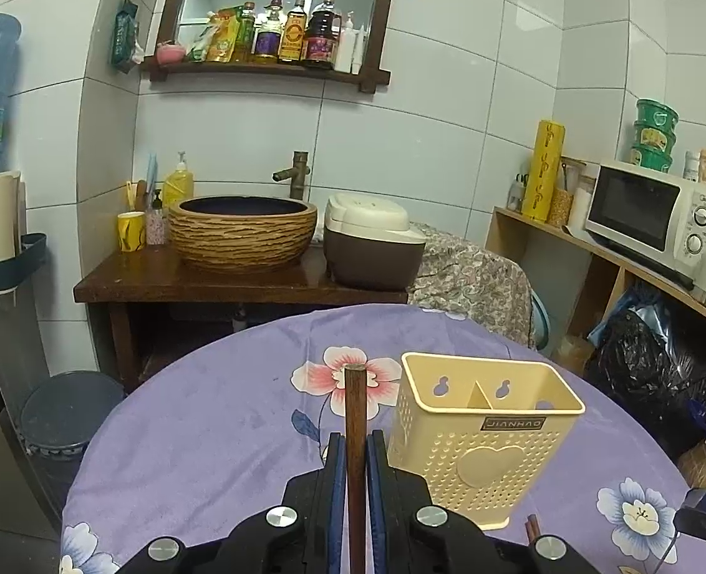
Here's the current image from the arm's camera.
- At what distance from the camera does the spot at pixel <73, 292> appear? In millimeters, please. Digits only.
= 710
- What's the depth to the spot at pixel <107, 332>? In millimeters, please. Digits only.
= 877
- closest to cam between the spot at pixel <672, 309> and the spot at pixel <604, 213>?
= spot at pixel <672, 309>
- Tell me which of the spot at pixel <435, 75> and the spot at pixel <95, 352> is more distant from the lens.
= spot at pixel <435, 75>
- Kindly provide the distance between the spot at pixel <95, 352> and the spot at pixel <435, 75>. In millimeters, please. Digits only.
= 1348
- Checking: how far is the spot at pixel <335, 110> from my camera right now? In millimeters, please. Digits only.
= 1151
